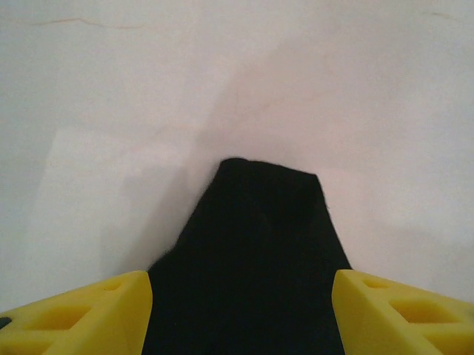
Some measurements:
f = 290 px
- Approach-axis distance from fingertips to the black cloth located at (242, 285), please. Tell me briefly.
- 1.6 in forward.
